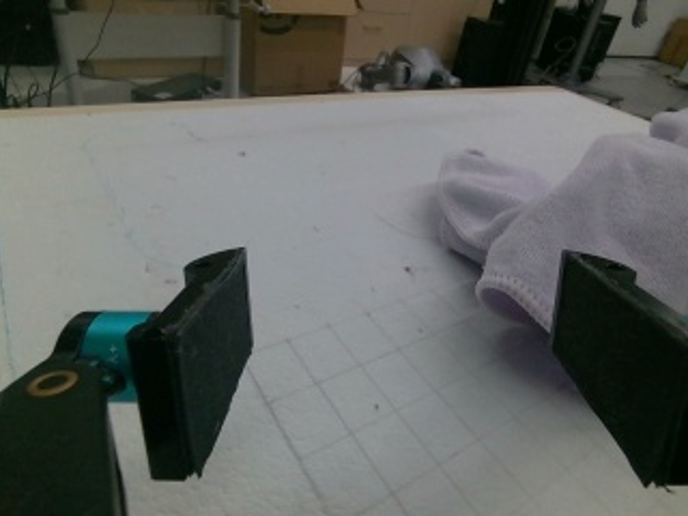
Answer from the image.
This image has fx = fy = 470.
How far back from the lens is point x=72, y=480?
4.8 cm

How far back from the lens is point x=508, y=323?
21.7 cm

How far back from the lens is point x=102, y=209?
24.7 cm

